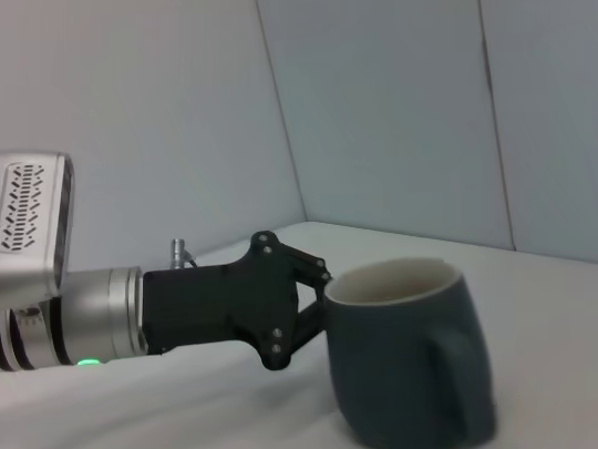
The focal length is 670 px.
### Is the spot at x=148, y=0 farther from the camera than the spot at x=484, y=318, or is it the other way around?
The spot at x=148, y=0.

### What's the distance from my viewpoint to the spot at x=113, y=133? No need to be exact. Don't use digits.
Eighty-four centimetres.

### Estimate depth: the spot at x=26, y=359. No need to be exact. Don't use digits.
Forty centimetres.

